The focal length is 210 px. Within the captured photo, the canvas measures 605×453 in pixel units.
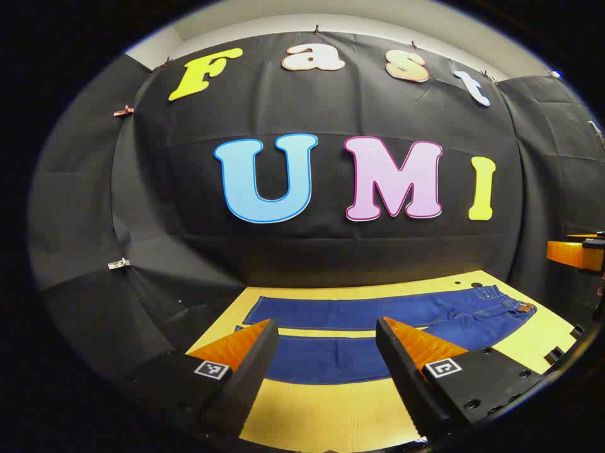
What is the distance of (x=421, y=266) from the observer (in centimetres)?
65.7

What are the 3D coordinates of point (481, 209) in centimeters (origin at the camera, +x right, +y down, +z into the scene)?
(69.4, -8.1, 55.9)

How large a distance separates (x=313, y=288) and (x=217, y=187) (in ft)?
1.815

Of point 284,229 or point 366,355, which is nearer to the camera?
point 366,355

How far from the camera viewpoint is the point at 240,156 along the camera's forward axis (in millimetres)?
569

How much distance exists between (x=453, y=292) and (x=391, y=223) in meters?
0.407

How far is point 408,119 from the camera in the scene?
504mm

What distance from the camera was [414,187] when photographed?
0.559m

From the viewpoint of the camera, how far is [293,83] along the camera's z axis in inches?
19.44

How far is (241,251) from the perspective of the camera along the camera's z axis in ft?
2.279

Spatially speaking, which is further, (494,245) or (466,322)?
(494,245)

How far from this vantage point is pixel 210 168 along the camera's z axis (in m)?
0.595

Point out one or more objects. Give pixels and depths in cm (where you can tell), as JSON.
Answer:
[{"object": "waist", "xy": [501, 301]}, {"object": "yellow wooden table", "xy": [328, 415]}, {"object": "dark blue denim jeans", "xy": [365, 314], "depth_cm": 55.2}]

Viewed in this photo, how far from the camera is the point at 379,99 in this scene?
48.9 centimetres

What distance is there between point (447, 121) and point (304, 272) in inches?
32.11

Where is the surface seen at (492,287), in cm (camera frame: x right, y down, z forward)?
(76.3, 28.4, 50.9)

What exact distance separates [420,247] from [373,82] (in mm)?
681
